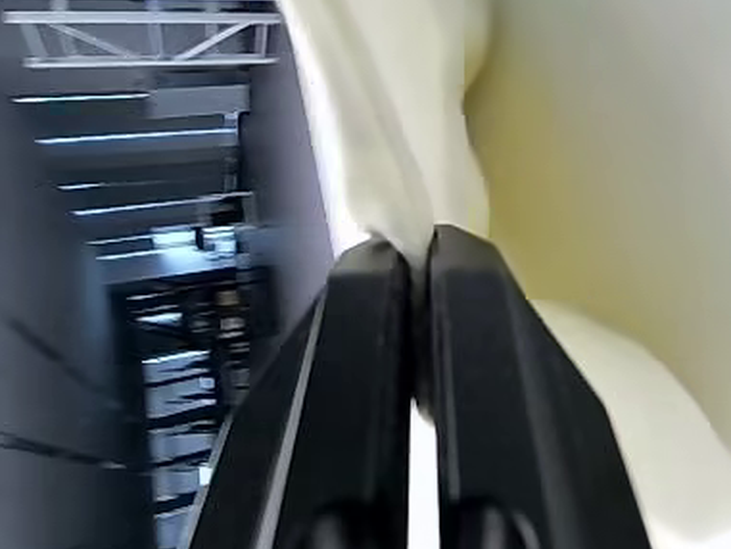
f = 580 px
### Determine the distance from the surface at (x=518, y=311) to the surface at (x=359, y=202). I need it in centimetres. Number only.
3.1

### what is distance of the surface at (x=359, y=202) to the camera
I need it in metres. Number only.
0.088

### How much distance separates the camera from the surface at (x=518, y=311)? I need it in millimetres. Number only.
69

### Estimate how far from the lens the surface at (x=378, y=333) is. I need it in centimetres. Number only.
6.8

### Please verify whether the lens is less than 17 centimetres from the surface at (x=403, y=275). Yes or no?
Yes

